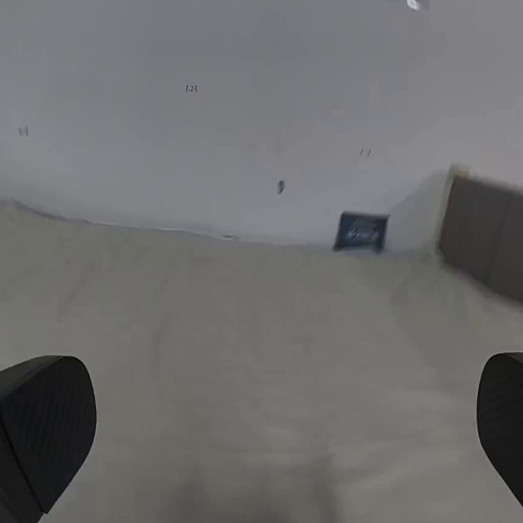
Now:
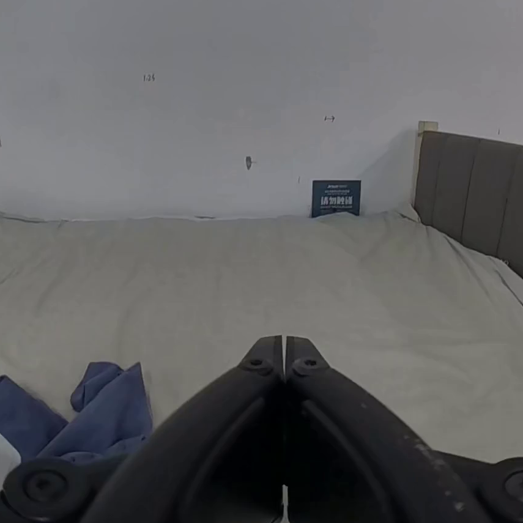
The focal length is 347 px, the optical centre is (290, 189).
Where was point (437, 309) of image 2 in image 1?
[469, 351]
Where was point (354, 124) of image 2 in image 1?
[388, 160]
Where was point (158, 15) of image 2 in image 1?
[207, 27]
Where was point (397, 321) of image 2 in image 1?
[432, 360]
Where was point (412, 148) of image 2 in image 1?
[442, 190]
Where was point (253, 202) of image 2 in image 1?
[279, 227]
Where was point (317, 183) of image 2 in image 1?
[345, 216]
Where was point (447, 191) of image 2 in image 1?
[475, 236]
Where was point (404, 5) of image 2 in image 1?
[446, 48]
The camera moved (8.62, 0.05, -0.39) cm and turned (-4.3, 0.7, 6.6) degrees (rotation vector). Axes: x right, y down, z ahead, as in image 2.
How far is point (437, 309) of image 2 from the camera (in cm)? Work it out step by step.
Match in image 1: (469, 351)
Lens distortion: too large to triangulate
Estimated depth ~ 57.2 cm
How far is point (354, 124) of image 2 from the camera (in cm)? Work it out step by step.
Match in image 1: (388, 160)
Lens distortion: small
Without the rotation = (388, 160) rotated by (4.3, -0.7, -6.6) degrees = (379, 123)
Parallax in x = 379 - 354 = 25 px
Pixels from centre = 379 - 290 = 89 px
Depth = (focal length * move right - pixels from centre * move ahead) / parallax = (347 * 8.62 - 89 * (-0.39)) / 25 = (2991.14 - (-34.71)) / 25 = 3025.85 / 25 = 121.0 cm
